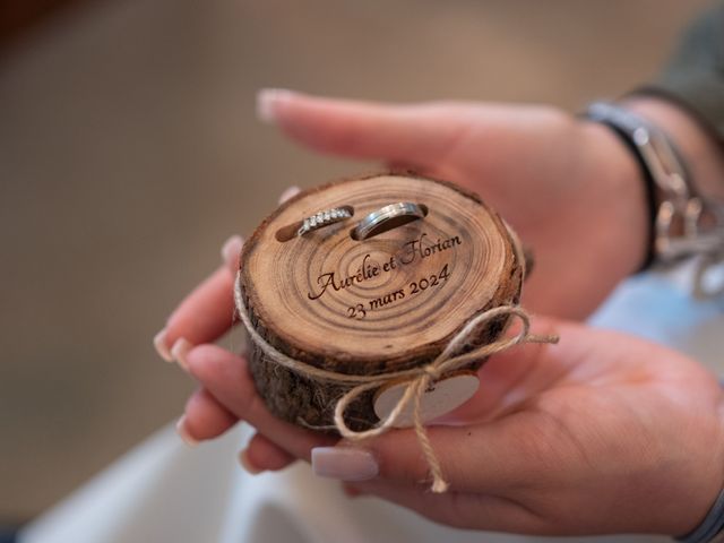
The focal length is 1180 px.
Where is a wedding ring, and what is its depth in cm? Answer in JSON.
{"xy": [388, 218], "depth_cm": 32.5}
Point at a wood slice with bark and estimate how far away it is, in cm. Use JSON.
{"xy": [370, 289], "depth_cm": 31.8}
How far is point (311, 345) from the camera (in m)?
0.302
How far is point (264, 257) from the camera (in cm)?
32.4
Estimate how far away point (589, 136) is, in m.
0.465
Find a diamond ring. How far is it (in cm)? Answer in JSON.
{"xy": [324, 220], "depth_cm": 32.8}
